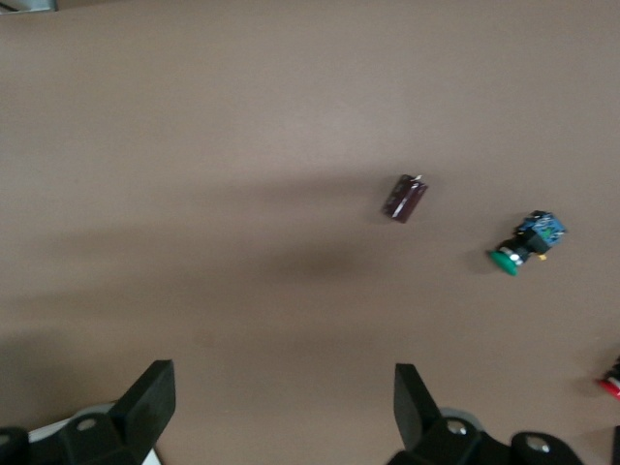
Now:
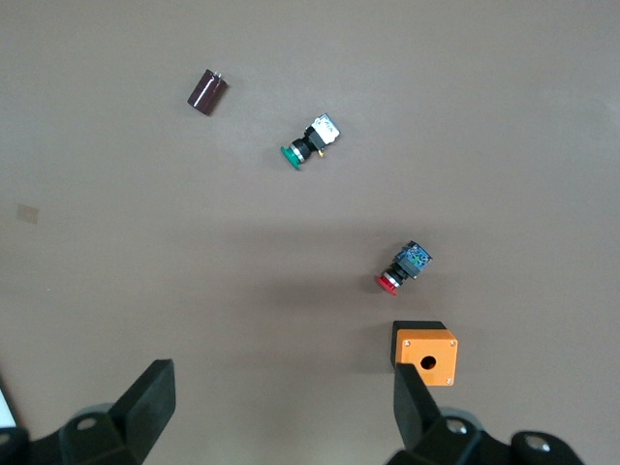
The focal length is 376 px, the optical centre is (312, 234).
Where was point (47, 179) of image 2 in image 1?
[224, 301]
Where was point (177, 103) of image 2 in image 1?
[367, 211]
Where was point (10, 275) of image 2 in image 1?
[187, 399]
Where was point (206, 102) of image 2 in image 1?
[406, 210]
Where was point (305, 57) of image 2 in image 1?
[516, 147]
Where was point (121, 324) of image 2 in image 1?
[305, 441]
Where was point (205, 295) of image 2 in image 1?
hidden
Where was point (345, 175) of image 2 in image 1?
[561, 273]
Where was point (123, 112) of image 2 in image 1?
[305, 226]
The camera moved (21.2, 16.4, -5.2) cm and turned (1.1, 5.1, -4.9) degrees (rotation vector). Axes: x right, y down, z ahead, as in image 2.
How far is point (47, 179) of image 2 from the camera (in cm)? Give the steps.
Same point in image 1: (224, 301)
Lens distortion: small
Without the rotation = (224, 301) rotated by (-1.1, -5.1, 4.9) degrees = (182, 301)
Disparity in x = 182 − 47 = 135 px
Pixels from centre = 182 − 312 = -130 px
Depth = (focal length × move right − pixels from centre × move ahead) ÷ disparity = (376 × 21.2 − (-130) × (-5.2)) ÷ 135 = (7971.2 − 676) ÷ 135 = 7295.2 ÷ 135 = 54.0 cm
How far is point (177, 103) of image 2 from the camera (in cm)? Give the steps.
Same point in image 1: (367, 211)
Lens distortion: small
Without the rotation = (367, 211) rotated by (-1.1, -5.1, 4.9) degrees = (335, 222)
Disparity in x = 335 − 177 = 158 px
Pixels from centre = 335 − 312 = 23 px
Depth = (focal length × move right − pixels from centre × move ahead) ÷ disparity = (376 × 21.2 − 23 × (-5.2)) ÷ 158 = (7971.2 − (-119.6)) ÷ 158 = 8090.8 ÷ 158 = 51.2 cm
